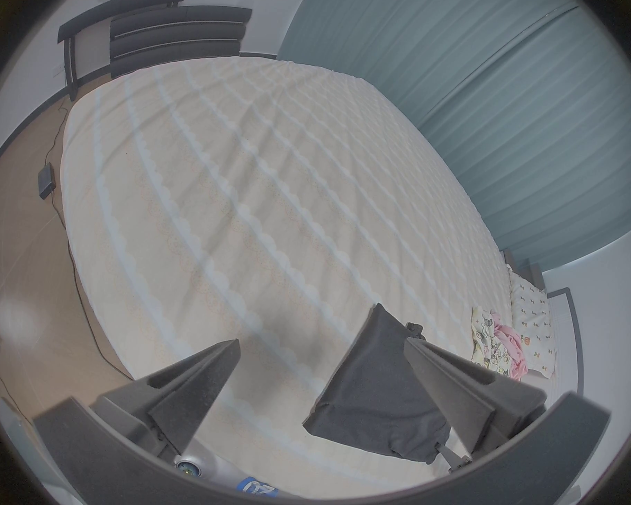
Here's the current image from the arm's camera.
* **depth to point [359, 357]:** 20.5 cm
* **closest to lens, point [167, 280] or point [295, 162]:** point [167, 280]
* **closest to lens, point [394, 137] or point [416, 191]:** point [416, 191]
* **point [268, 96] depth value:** 34.6 cm
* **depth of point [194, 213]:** 19.6 cm
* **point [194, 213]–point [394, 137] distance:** 71.6 cm
